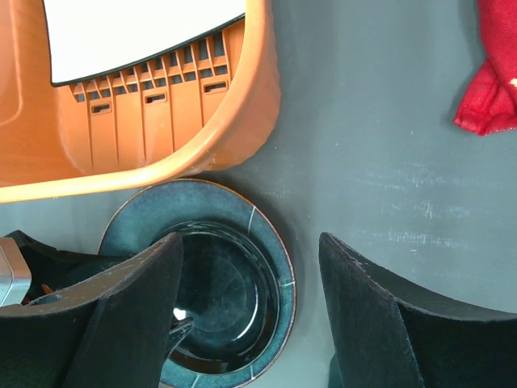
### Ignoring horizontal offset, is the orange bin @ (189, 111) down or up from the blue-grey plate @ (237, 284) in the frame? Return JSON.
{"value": "up"}

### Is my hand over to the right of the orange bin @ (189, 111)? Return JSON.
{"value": true}

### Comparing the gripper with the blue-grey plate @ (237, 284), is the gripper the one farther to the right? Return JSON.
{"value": true}

